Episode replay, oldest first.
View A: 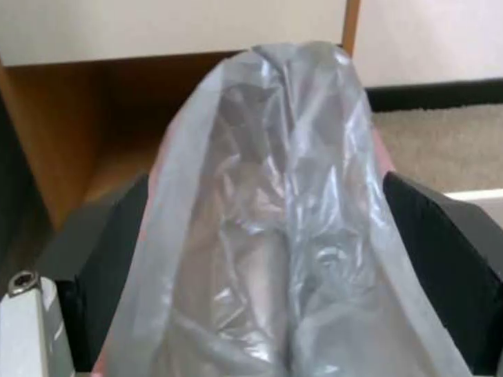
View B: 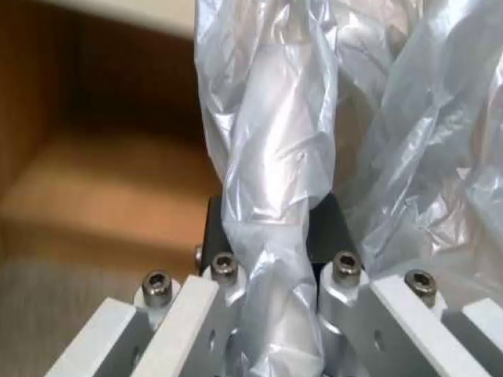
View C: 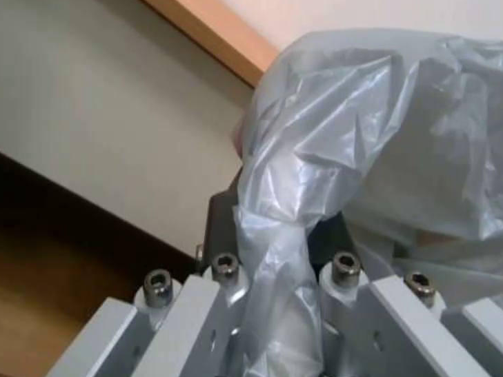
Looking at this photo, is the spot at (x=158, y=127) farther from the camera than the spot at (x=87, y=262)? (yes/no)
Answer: No.
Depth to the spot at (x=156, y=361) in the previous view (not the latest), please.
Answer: I'd say 2.7 inches.
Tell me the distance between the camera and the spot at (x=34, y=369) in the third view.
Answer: 15.4 inches or so.
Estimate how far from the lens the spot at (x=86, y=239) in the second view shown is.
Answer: 16.5 inches or so.
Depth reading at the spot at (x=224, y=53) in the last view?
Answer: Approximately 10.0 inches.
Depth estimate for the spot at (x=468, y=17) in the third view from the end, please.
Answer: Its depth is about 27.6 inches.
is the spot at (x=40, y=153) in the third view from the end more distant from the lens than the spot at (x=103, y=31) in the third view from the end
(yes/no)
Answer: Yes.
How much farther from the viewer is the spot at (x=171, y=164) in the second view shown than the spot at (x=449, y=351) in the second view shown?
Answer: 18.7 inches, approximately.
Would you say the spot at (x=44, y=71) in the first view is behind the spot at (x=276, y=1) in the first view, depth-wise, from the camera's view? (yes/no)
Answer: Yes.
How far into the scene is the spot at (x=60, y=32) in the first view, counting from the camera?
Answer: The camera is 12.9 inches from the spot at (x=60, y=32) in the first view.
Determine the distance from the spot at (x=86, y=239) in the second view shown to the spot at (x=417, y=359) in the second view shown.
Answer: roughly 16.8 inches
